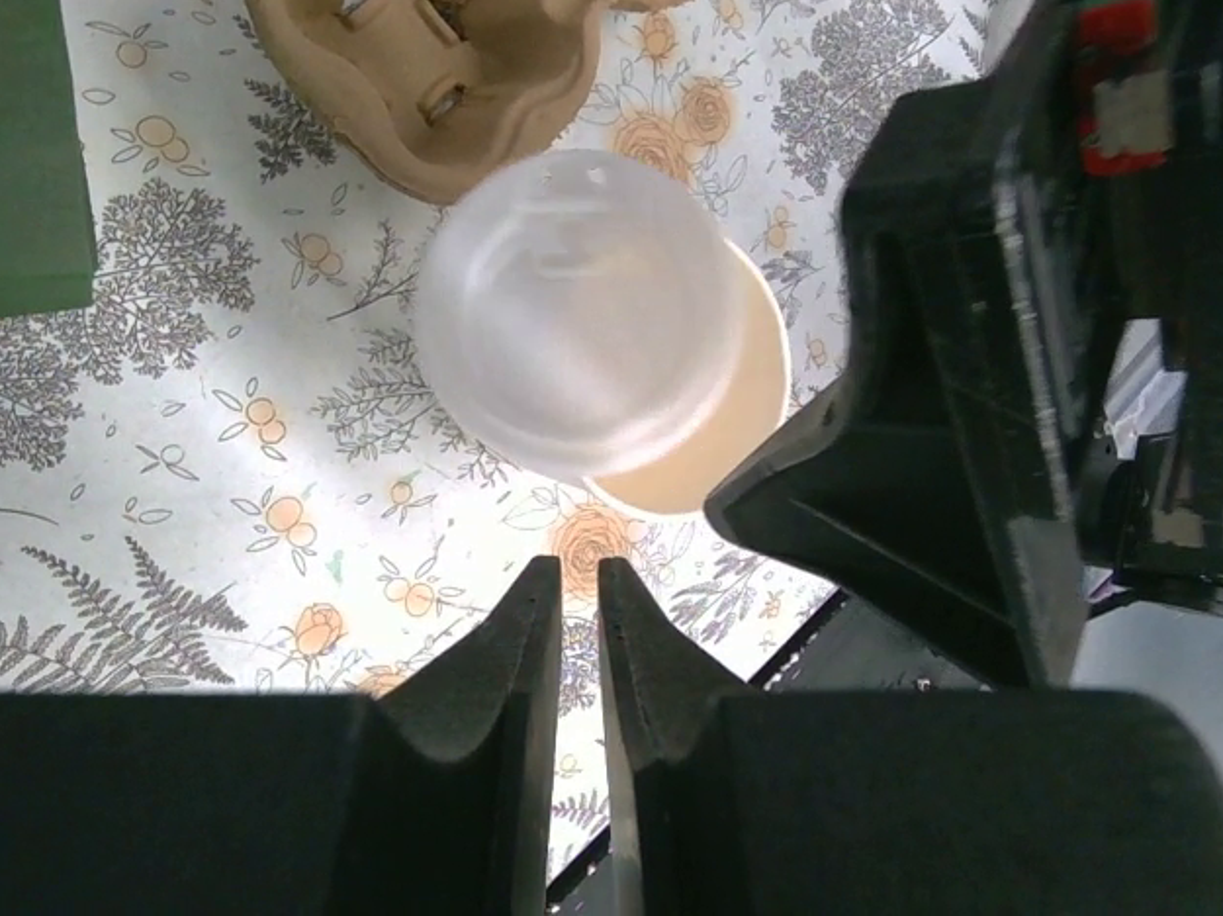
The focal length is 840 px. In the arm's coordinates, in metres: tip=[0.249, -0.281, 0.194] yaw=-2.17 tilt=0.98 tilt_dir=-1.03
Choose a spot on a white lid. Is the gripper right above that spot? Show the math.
White lid: at (576, 304)
Where the gripper would land: (324, 498)
Offset right in the image ≈ 0.036 m
Offset up in the image ≈ 0.057 m
Image right, in the arm's axes = (cos(yaw), sin(yaw)) = (cos(-2.17), sin(-2.17)) = (-0.564, -0.826)
Image up, in the arm's axes = (-sin(yaw), cos(yaw)) = (0.826, -0.564)
Move = offset right × image right + offset up × image up = 0.036 × (-0.564, -0.826) + 0.057 × (0.826, -0.564) = (0.027, -0.062) m
Goal = tip + move = (0.249, -0.281) + (0.027, -0.062) = (0.276, -0.343) m
Distance to move = √(0.027² + (-0.062)²) = 0.068 m
Lined up (within 0.02 m)? 0.068 ≥ 0.02, so no
